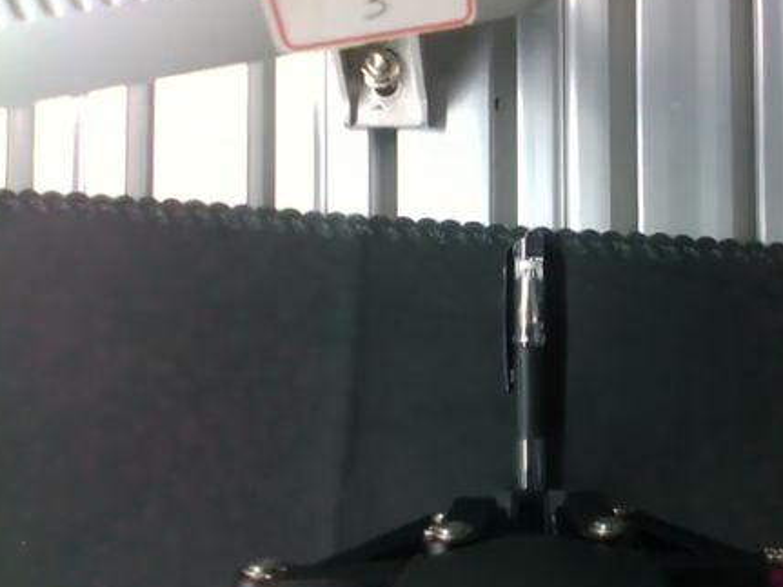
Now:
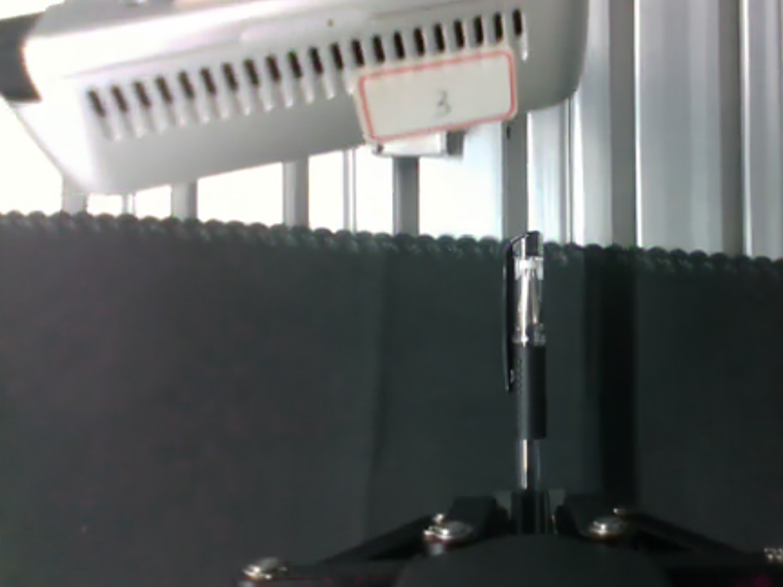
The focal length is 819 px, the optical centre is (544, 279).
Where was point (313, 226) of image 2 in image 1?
[280, 206]
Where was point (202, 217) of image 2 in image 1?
[158, 196]
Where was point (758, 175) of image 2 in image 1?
[773, 153]
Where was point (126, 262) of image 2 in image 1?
[74, 246]
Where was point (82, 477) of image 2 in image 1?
[23, 482]
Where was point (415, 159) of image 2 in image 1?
[392, 131]
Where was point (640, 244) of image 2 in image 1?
[641, 230]
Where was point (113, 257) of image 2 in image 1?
[60, 239]
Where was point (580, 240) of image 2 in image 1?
[575, 225]
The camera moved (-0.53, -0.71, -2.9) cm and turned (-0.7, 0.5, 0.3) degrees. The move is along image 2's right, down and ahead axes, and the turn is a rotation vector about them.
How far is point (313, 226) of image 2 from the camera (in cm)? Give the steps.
Match in image 1: (280, 206)
Lens distortion: small
Without the rotation = (280, 206) rotated by (0.7, -0.5, -0.3) degrees = (271, 197)
Disparity in x = 271 - 313 = -42 px
Pixels from centre = 271 - 544 = -273 px
Depth = (focal length * move right - pixels from centre * move ahead) / disparity = (819 * (-0.53) - (-273) * (-2.9)) / (-42) = (-434.07 - 791.7) / (-42) = -1225.77 / (-42) = 29.2 cm
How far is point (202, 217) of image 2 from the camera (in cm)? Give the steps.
Match in image 1: (158, 196)
Lens distortion: small
Without the rotation = (158, 196) rotated by (0.7, -0.5, -0.3) degrees = (148, 188)
Disparity in x = 148 - 202 = -54 px
Pixels from centre = 148 - 544 = -396 px
Depth = (focal length * move right - pixels from centre * move ahead) / disparity = (819 * (-0.53) - (-396) * (-2.9)) / (-54) = (-434.07 - 1148.4) / (-54) = -1582.47 / (-54) = 29.3 cm
